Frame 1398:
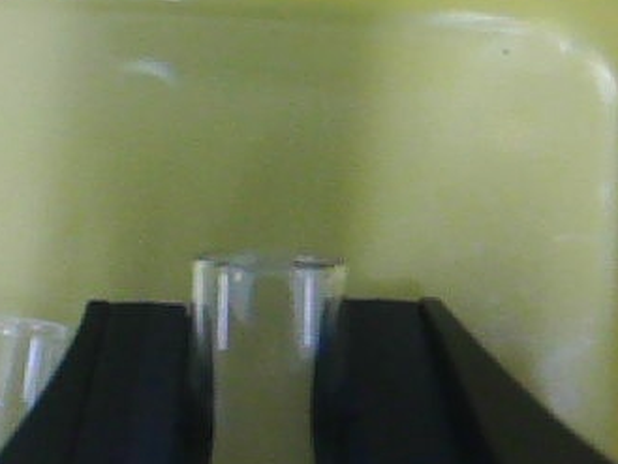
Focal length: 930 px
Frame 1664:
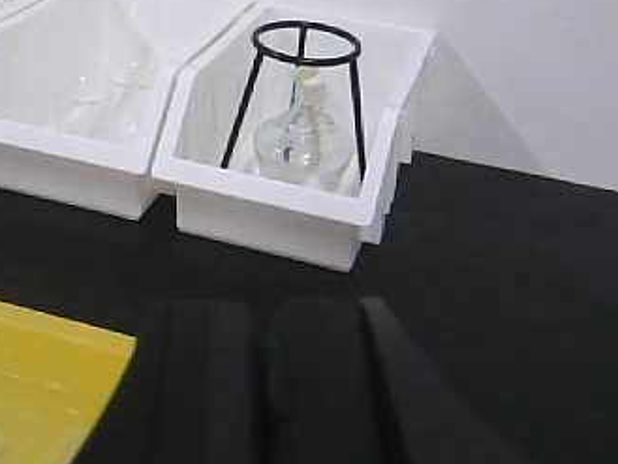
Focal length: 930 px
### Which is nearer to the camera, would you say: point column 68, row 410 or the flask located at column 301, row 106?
point column 68, row 410

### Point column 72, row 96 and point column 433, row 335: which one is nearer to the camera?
point column 433, row 335

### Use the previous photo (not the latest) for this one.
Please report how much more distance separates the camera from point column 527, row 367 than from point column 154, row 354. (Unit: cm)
about 3.8 centimeters

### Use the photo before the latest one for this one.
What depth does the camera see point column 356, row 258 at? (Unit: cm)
about 14.1 centimeters

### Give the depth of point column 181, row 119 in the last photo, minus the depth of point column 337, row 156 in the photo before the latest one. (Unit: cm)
48.4 centimeters

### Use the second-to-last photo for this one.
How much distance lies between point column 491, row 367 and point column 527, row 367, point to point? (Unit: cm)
about 4.3 centimeters

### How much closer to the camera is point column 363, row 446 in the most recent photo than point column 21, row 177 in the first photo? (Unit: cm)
5.9 centimeters

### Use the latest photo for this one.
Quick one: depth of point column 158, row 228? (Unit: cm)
about 66.8 centimeters

